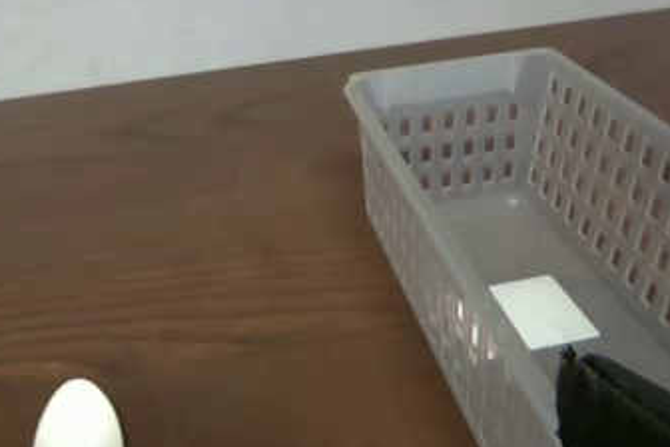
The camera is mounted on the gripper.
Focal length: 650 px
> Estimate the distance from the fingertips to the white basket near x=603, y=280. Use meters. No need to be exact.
0.31 metres
